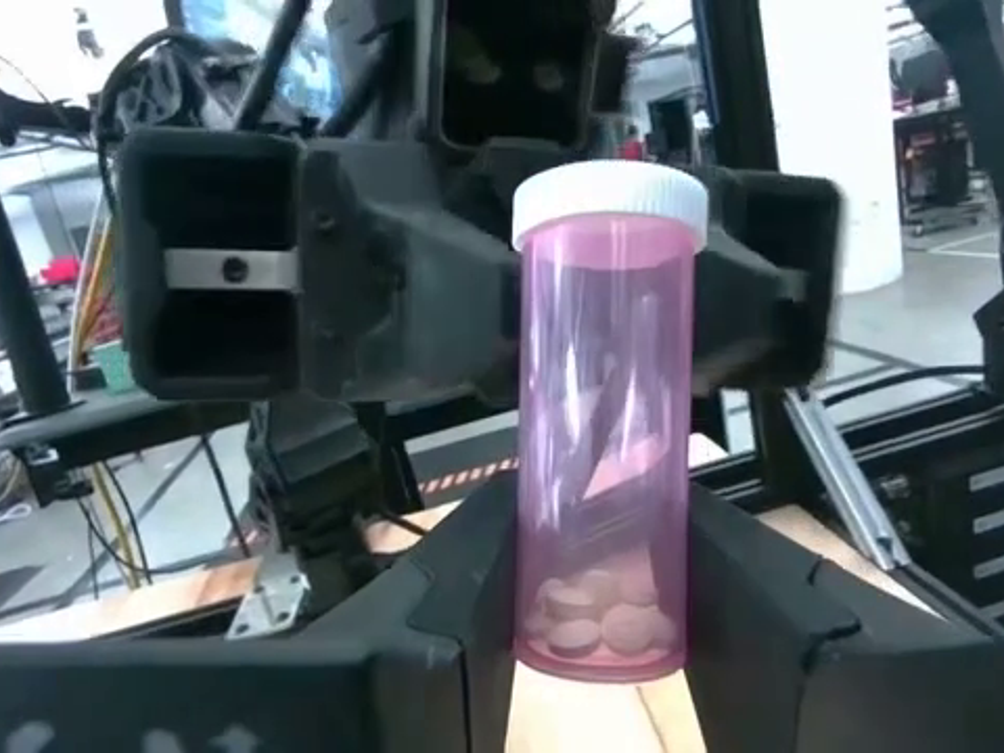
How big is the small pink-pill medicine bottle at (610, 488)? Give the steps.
Real size ~ 6.5 cm
Edge pixels: (610, 162), (610, 680)
Size in the image = 680 - 162 = 518 px
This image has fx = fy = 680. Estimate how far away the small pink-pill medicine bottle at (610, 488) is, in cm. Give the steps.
Distance = focal length * real size / size in the image = 680 * 6.5 / 518 = 8.5 cm
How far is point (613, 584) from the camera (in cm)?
8.4
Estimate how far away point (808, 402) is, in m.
0.494
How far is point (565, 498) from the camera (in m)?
0.086
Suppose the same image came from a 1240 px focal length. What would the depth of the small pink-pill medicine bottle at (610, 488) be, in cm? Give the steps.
Distance = focal length * real size / size in the image = 1240 * 6.5 / 518 = 15.6 cm
